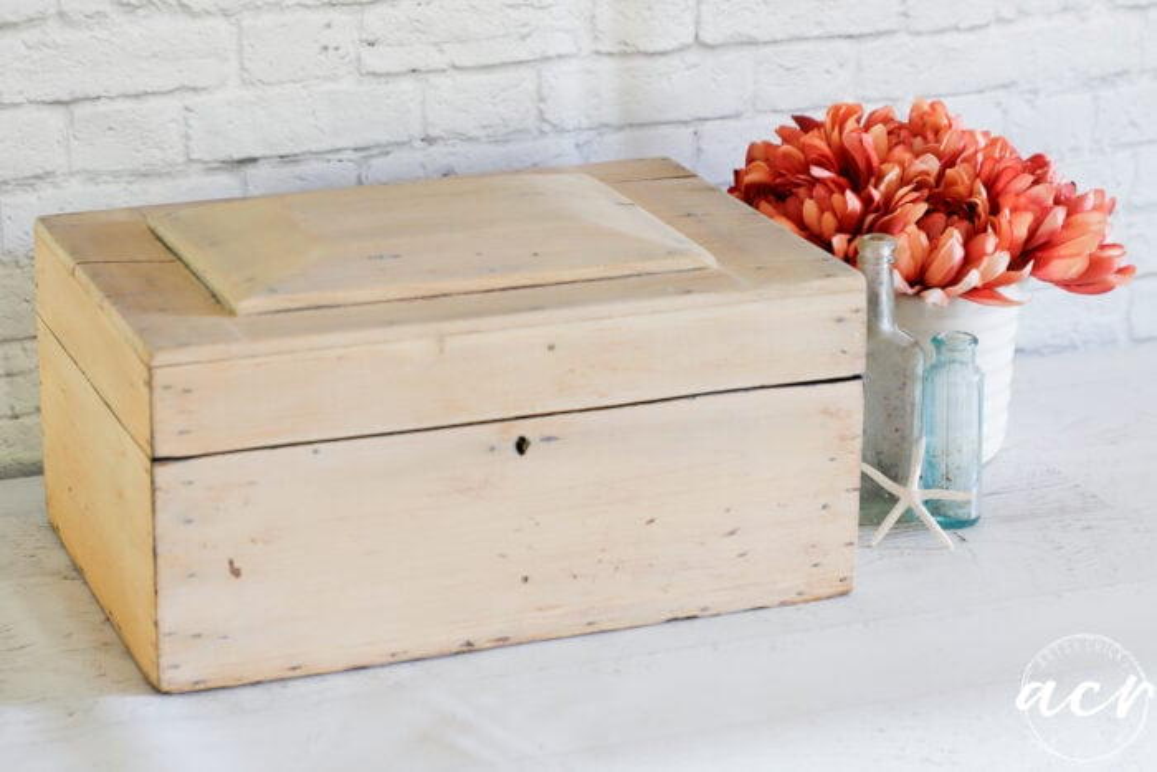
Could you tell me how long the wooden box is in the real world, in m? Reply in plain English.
The overall length of the wooden box works out to 0.42 m.
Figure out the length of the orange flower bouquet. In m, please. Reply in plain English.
A ruler laid along the orange flower bouquet would read about 0.24 m.
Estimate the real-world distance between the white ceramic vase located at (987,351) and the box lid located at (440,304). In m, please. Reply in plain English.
The white ceramic vase located at (987,351) and the box lid located at (440,304) sit about 0.38 m from each other.
